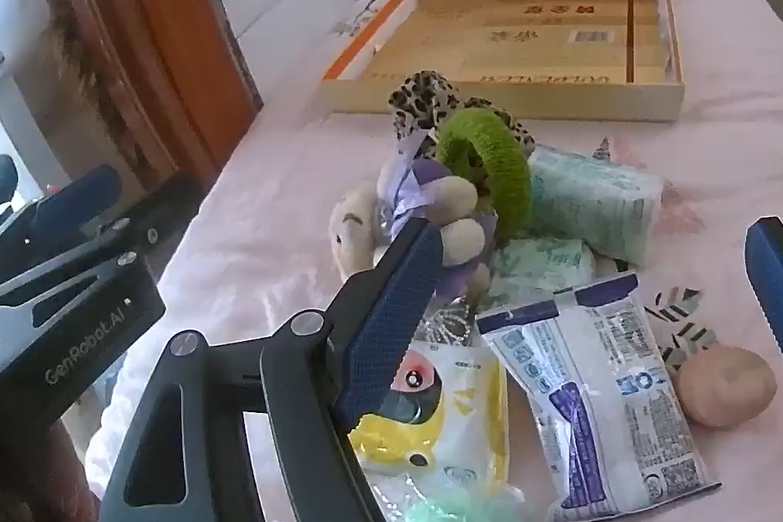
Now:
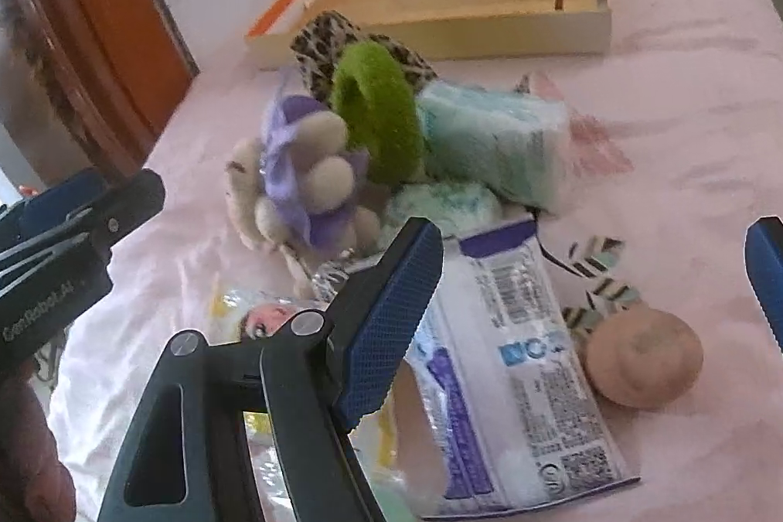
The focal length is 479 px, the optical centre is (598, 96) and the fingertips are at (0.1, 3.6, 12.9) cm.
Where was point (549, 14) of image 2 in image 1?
[625, 84]
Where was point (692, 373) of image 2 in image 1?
[767, 398]
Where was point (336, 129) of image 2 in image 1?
[469, 194]
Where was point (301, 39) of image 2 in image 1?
[399, 94]
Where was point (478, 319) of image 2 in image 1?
[598, 357]
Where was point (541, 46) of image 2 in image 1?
[616, 113]
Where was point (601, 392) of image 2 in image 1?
[691, 415]
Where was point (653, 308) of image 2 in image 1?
[730, 346]
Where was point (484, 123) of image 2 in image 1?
[587, 189]
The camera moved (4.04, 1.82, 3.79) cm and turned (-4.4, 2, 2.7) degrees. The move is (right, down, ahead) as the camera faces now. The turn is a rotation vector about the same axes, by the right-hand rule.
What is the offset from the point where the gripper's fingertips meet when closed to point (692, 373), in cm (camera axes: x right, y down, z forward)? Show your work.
Match in image 1: (767, 398)
Lens distortion: too large to triangulate
Depth ≈ 13.6 cm
Right of the camera ≈ 3.1 cm
Down from the camera ≈ 9.1 cm
From the fingertips = (right, down, depth) - fingertips = (3.1, 9.1, 13.6) - (0.1, 3.6, 12.9) = (3.0, 5.5, 0.7) cm
If I closed now, would that point be between the fingertips? no
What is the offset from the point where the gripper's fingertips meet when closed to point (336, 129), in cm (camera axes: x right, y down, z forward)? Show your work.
Match in image 1: (469, 194)
Lens distortion: too large to triangulate
Depth ≈ 17.1 cm
Right of the camera ≈ -10.5 cm
Down from the camera ≈ 1.3 cm
From the fingertips = (right, down, depth) - fingertips = (-10.5, 1.3, 17.1) - (0.1, 3.6, 12.9) = (-10.6, -2.3, 4.2) cm
If I closed now, would that point be between the fingertips? no
